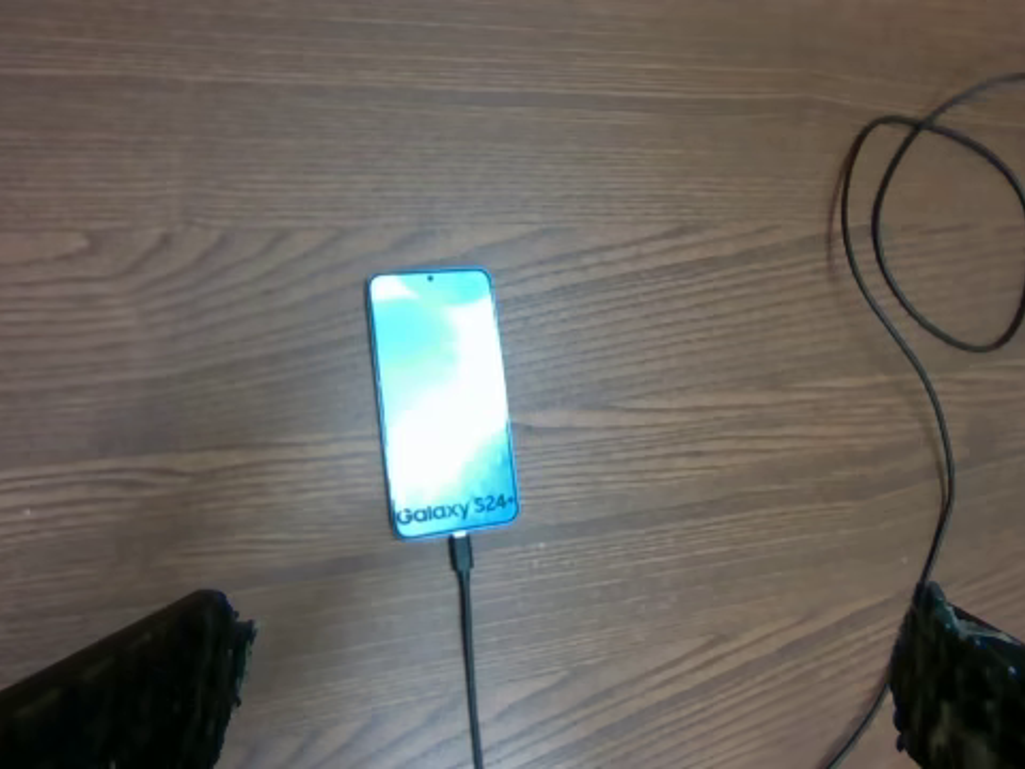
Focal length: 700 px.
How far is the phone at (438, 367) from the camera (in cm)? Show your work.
True size ~ 15.4 cm
Opposite edges: (427, 273), (457, 529)
Apparent size = sqrt((457 - 427)**2 + (529 - 273)**2) = 258 px
Depth = focal length * true size / apparent size = 700 * 15.4 / 258 = 41.8 cm
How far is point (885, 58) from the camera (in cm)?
56.9
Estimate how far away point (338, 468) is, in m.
0.40
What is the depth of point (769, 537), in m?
0.49
